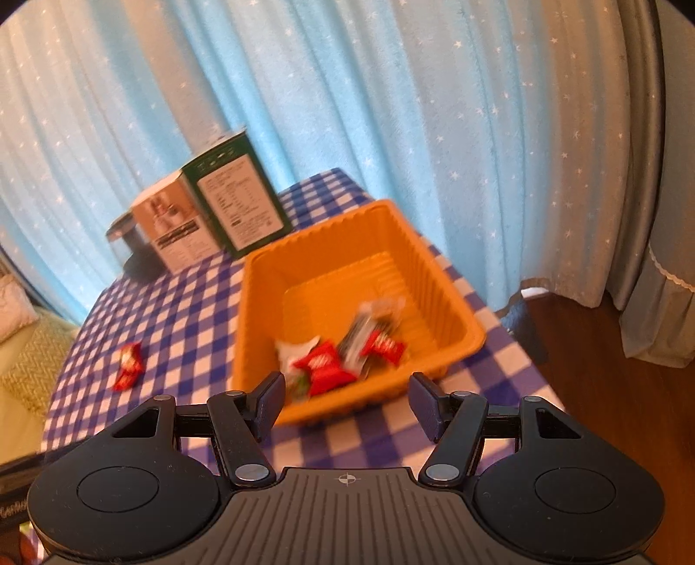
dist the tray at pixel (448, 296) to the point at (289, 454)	0.20 metres
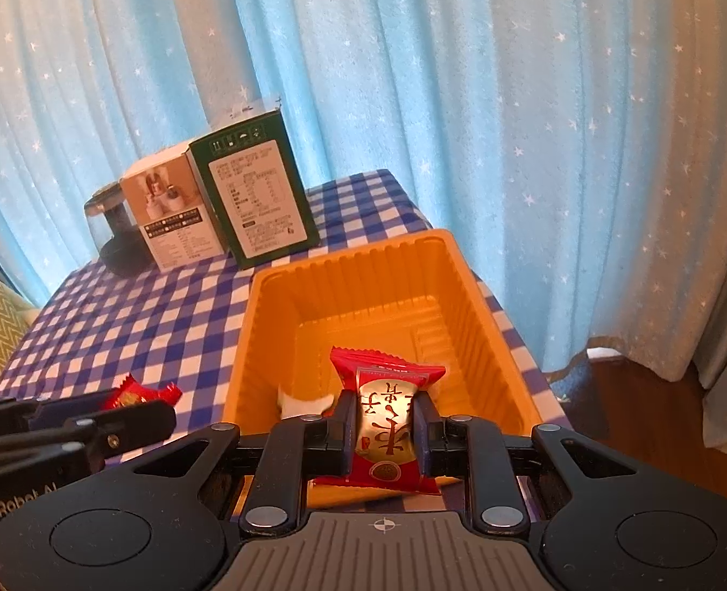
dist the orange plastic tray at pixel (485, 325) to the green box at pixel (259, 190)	0.36 metres
